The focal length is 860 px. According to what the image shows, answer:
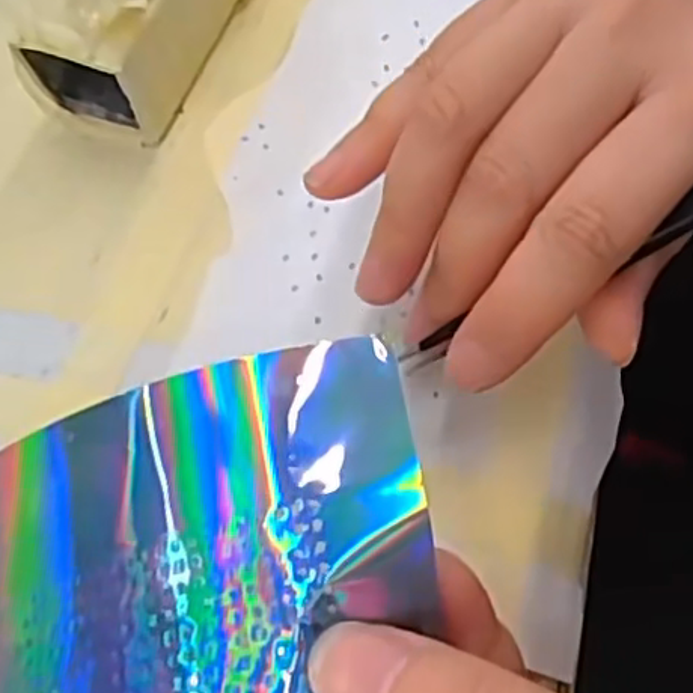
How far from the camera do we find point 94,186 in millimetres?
246

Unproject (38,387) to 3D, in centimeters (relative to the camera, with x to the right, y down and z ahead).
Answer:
(-7.0, 0.9, 22.6)

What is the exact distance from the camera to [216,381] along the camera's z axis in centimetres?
16.3

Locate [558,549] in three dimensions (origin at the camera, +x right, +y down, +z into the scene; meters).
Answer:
(0.050, 0.046, 0.199)

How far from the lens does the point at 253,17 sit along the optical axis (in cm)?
26.0

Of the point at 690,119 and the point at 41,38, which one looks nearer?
the point at 690,119

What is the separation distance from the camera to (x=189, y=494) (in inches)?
6.32

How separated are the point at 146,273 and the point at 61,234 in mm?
26

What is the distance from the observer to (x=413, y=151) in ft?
0.592

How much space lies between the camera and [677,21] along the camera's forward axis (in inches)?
6.16

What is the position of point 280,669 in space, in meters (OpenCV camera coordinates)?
(-0.009, 0.050, 0.147)

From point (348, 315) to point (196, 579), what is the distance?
83 mm

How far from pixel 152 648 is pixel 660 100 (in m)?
0.133

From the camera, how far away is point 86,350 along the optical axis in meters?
0.228

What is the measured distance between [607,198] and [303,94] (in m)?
0.116

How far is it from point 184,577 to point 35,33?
0.138m

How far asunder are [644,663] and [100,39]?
266 mm

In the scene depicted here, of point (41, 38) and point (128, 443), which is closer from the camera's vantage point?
point (128, 443)

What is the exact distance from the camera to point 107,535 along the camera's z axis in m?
0.166

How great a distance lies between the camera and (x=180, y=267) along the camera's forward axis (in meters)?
0.233
